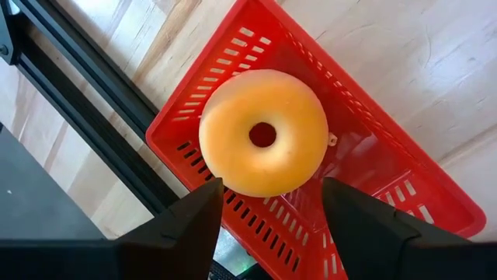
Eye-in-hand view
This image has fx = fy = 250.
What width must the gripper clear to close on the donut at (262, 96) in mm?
About 79 mm.
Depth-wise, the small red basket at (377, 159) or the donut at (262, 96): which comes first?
I'd say the donut.
